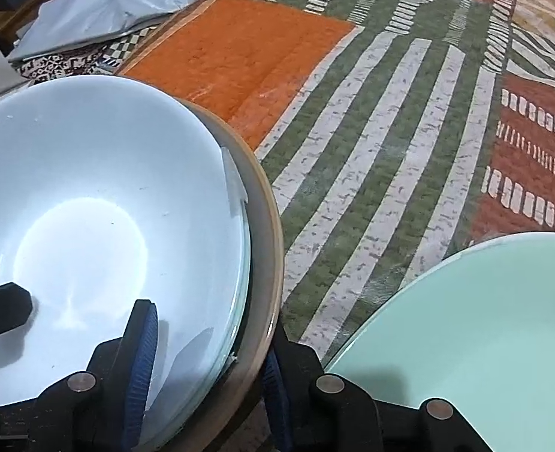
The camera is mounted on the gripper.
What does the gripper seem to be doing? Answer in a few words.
Handling stacked dishes

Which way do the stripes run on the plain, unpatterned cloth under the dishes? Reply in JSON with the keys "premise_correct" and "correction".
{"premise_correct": false, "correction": "The cloth is not plain; it is patterned, with stripes and blocks of different colours."}

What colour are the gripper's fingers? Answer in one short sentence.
The gripper's fingers are black.

If I'm looking through this camera, how far away is pixel (121, 349)?
Roughly 8.3 centimetres from the viewpoint.

In this photo, does the brown-rimmed dish located at (262, 270) lie less than 4 centimetres from the point the shot was taken from?
no

